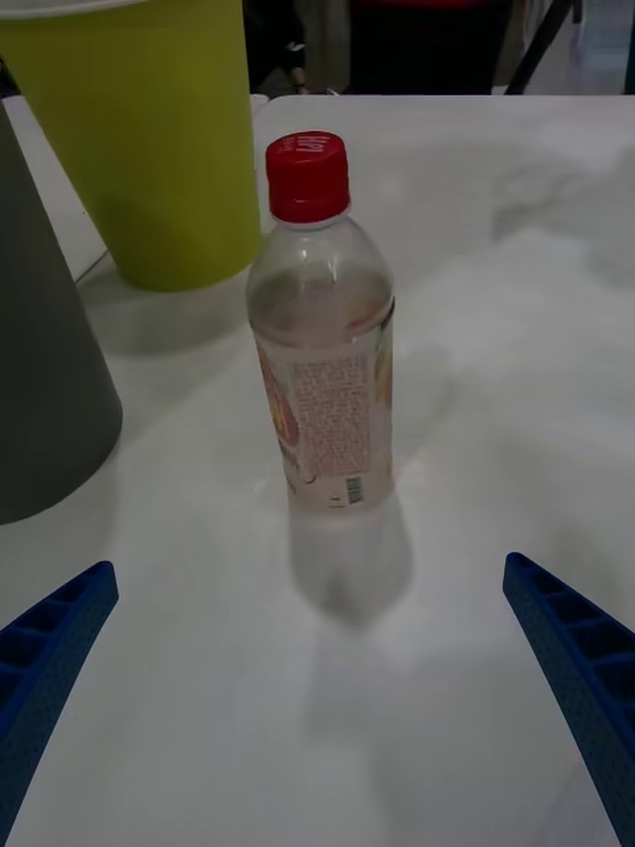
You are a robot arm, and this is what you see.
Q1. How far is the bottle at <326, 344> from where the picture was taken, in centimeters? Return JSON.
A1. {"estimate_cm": 21.9}

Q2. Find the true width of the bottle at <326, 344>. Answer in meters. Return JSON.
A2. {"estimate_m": 0.063}

